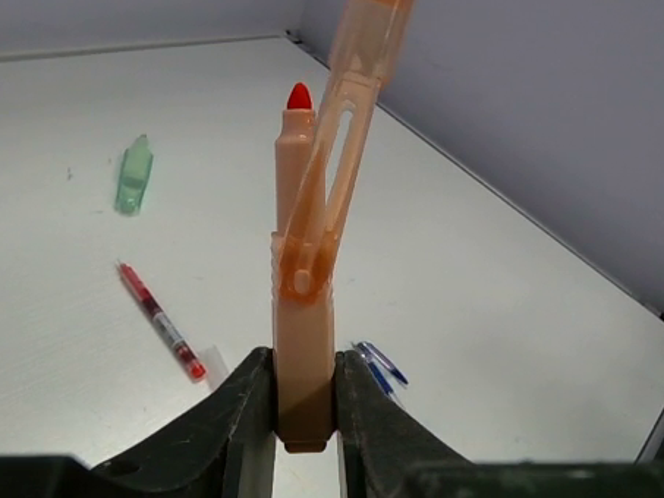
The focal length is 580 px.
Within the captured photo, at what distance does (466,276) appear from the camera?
0.59 meters

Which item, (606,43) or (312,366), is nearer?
(312,366)

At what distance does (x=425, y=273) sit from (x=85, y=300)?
314 millimetres

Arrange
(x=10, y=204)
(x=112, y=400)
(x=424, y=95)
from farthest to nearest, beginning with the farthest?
(x=424, y=95) → (x=10, y=204) → (x=112, y=400)

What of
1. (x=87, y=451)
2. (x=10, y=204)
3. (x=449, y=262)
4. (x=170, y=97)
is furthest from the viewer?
(x=170, y=97)

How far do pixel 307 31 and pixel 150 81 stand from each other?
1.160ft

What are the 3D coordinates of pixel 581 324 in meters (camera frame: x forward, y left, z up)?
(0.591, -0.259, -0.079)

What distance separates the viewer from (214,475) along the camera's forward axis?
0.227ft

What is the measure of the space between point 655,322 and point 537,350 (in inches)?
7.96

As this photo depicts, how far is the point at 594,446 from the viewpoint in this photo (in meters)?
0.47

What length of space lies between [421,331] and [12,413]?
1.052 ft

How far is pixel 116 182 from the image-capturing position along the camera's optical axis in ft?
1.70

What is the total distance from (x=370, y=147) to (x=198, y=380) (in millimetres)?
418

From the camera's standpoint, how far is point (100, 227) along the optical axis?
470 millimetres

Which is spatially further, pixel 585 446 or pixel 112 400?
pixel 585 446

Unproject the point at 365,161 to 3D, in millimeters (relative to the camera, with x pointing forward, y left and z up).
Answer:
(691, -40, 102)

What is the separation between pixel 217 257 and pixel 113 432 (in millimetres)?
185

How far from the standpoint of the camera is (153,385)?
0.38m

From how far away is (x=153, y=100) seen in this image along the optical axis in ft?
2.10

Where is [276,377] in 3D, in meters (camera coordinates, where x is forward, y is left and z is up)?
(0.121, 0.012, -0.028)

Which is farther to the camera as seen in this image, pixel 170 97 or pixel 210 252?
pixel 170 97

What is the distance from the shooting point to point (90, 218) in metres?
0.47

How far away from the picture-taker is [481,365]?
0.49m
